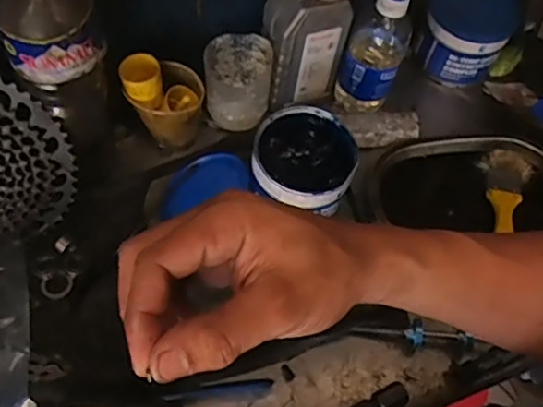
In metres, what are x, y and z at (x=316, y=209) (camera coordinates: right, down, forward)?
(0.043, 0.005, 0.576)

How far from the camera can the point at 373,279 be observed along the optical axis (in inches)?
11.84

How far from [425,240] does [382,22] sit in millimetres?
377

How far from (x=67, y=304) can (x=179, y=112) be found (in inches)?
8.56

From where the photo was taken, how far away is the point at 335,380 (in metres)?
0.543

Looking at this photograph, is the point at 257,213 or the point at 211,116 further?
the point at 211,116

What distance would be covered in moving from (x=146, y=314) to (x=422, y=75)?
59.0cm

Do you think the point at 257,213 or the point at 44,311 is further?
the point at 44,311

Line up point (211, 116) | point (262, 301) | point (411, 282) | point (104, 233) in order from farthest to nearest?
point (211, 116) > point (104, 233) > point (411, 282) > point (262, 301)

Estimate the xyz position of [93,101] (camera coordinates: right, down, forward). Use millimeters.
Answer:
(-164, -94, 544)

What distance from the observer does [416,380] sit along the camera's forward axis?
55.4 centimetres

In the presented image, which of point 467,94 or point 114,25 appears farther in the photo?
point 467,94

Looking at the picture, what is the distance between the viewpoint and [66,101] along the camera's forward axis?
0.518 metres

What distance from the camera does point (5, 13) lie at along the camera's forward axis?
1.498ft

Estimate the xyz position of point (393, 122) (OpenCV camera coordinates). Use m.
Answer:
(0.137, -0.091, 0.671)

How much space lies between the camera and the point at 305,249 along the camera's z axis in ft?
0.918

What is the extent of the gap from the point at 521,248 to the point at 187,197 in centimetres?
35.5

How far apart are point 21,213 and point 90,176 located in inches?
3.88

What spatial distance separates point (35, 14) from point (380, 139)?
1.261 feet

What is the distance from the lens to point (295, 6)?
1.910ft

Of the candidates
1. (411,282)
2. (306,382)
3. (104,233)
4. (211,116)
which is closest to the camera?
(411,282)

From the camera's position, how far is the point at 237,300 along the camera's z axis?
0.268 meters

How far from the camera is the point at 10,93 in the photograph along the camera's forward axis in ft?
1.619
